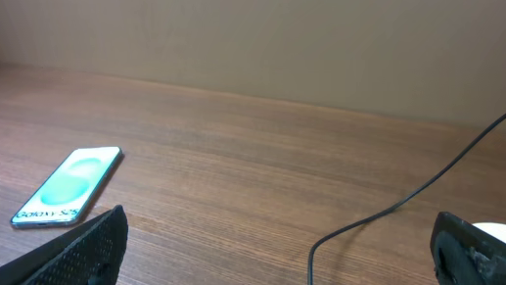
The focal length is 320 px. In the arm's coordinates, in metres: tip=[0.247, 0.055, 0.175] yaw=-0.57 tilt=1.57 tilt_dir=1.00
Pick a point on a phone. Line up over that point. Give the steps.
Phone: at (55, 207)
Spot straight below the gripper: below the picture
Gap right in the picture ≈ -0.244 m
Gap up in the picture ≈ 0.199 m
Picture right, in the arm's axes = (cos(yaw), sin(yaw)) = (cos(-0.57), sin(-0.57)) = (0.842, -0.540)
Picture up, in the arm's axes = (-sin(yaw), cos(yaw)) = (0.540, 0.842)
Move = gap right × picture right + gap up × picture up = -0.244 × (0.842, -0.540) + 0.199 × (0.540, 0.842) = (-0.098, 0.299) m
New position = tip + move = (0.247, 0.055) + (-0.098, 0.299) = (0.149, 0.354) m
Length of the move = √((-0.098)² + 0.299²) = 0.315 m
Lined up before moving (within 0.02 m)? 0.315 ≥ 0.02, so no
